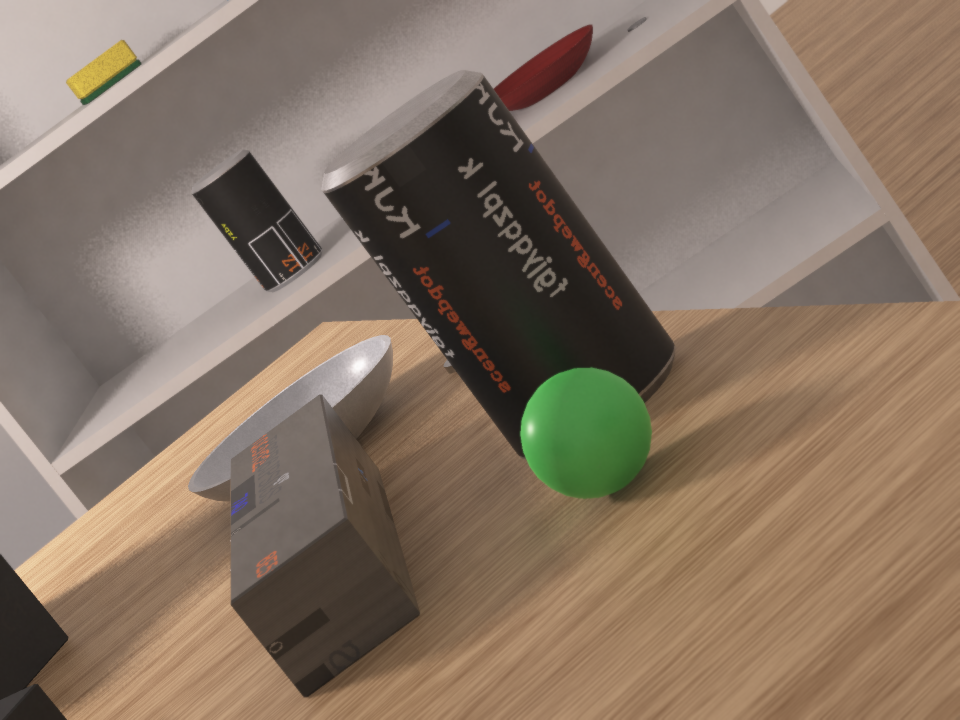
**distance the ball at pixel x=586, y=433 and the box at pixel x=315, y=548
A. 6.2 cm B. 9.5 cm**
B

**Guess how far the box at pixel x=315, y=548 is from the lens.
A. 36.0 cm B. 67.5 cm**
B

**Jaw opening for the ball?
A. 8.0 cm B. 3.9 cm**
B

